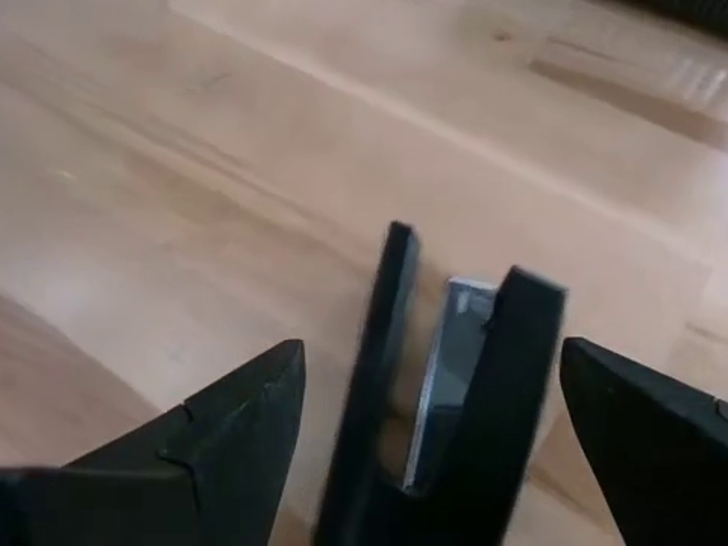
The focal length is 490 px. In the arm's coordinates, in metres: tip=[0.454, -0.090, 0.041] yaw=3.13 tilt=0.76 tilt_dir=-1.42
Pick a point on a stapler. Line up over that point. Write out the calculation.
Stapler: at (434, 398)
Spot straight below the gripper: (449, 380)
Offset right in the picture ≈ -0.004 m
Offset up in the picture ≈ -0.005 m
Picture right, in the arm's axes = (cos(yaw), sin(yaw)) = (cos(3.13), sin(3.13)) = (-1.000, 0.012)
Picture up, in the arm's axes = (-sin(yaw), cos(yaw)) = (-0.012, -1.000)
Move = offset right × picture right + offset up × picture up = -0.004 × (-1.000, 0.012) + (-0.005) × (-0.012, -1.000) = (0.004, 0.005) m
Goal = tip + move = (0.454, -0.090) + (0.004, 0.005) = (0.458, -0.085) m
Distance to move = √(0.004² + 0.005²) = 0.006 m
Lined up before moving (within 0.02 m)? 0.006 < 0.02, so yes
